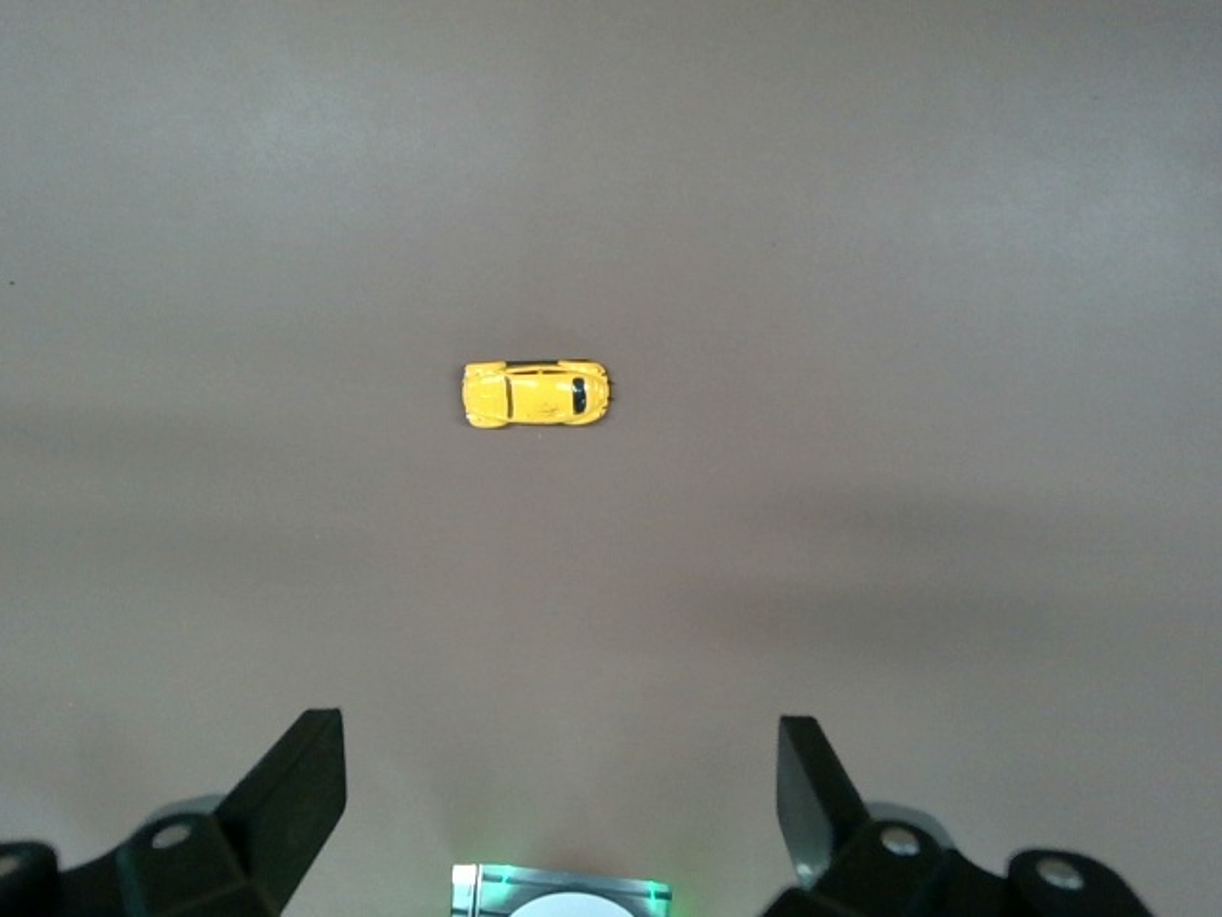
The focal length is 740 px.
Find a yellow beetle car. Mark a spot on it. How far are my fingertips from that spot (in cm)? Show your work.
Where the fingertips would meet: pixel (567, 730), depth ≈ 16.4 cm
Yellow beetle car: pixel (566, 392), depth ≈ 51.9 cm
Ahead = object depth − fingertip depth = 51.9 − 16.4 = 35.5 cm
Right of the fingertips ≈ -2.4 cm
Down from the fingertips ≈ -10.8 cm
Total distance = √(ahead² + right² + down²) = √(35.5² + (-2.4)² + (-10.8)²) = 37.2 cm
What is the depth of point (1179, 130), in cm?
50.2
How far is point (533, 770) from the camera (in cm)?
62.9
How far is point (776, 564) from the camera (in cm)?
58.1
